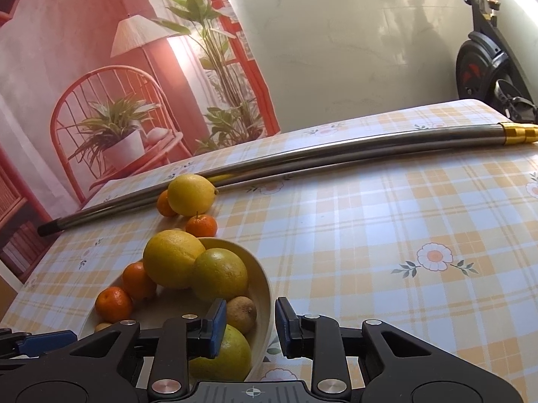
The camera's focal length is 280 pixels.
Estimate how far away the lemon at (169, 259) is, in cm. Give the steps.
Physical span ≈ 5.2 cm
Edge pixels: (159, 284), (182, 231)
Span in the image = √((182 − 159)² + (284 − 231)²) = 58 px
Depth = focal length × physical span ÷ span in the image = 280 × 5.2 ÷ 58 = 25.1 cm
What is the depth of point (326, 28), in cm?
100.4
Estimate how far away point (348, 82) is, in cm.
115.8
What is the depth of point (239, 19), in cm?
95.9
